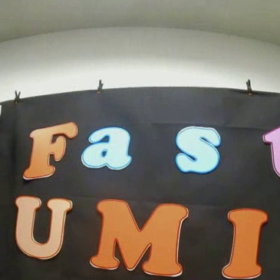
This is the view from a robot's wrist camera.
measured depth of point (183, 193)	3 feet
measured depth of point (248, 74)	6 feet
measured depth of point (1, 63)	8 feet
measured depth of point (239, 222)	3 feet
measured depth of point (196, 226)	3 feet
measured depth of point (229, 71)	6 feet
range point (229, 71) to point (183, 193)	5 feet
point (248, 74) / point (239, 222) distance	5 feet
